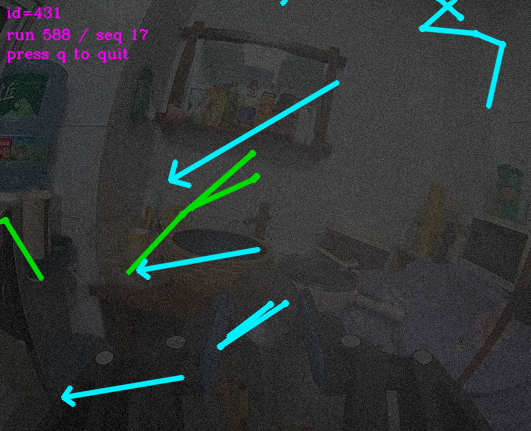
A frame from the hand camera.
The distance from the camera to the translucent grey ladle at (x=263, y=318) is 11.3 centimeters.
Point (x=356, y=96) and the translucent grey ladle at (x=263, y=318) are 121.2 centimeters apart.
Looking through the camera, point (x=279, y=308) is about 11.4 centimeters away.
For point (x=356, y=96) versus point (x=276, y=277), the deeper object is point (x=356, y=96).
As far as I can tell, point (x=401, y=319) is 62.0 centimeters from the camera.
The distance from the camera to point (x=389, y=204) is 114.9 centimeters.
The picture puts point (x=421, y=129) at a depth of 109.8 centimeters.
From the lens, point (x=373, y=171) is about 111.3 centimeters away.
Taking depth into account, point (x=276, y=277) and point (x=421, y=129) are 139.8 centimeters apart.
